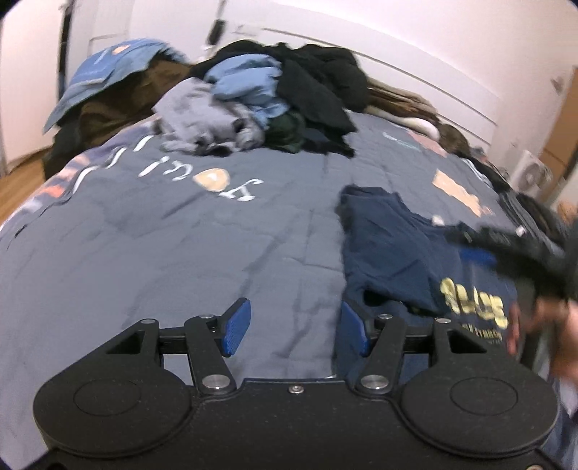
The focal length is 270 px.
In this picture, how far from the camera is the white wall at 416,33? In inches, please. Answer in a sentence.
That's 47.1 inches.
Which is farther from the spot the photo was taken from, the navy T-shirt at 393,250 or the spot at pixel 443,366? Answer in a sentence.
I'd go with the navy T-shirt at 393,250.
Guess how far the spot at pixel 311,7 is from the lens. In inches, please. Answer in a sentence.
I'd estimate 46.7 inches.
